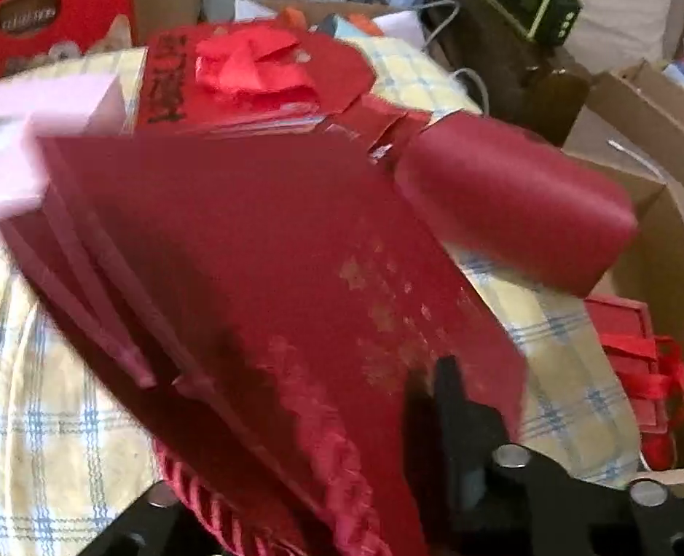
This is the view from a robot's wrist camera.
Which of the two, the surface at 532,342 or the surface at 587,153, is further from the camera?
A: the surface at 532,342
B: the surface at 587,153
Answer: B
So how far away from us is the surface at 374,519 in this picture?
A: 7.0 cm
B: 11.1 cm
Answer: A
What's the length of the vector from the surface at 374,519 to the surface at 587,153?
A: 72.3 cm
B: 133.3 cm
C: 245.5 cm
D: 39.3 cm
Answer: A
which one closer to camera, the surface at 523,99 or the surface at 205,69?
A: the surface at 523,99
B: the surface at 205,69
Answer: B
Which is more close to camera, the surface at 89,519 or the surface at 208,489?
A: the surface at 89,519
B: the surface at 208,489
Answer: B
